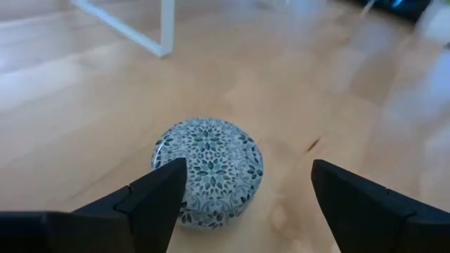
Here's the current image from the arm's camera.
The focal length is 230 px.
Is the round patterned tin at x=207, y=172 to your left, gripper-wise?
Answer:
yes
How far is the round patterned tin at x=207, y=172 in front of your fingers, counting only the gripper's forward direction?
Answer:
5 mm
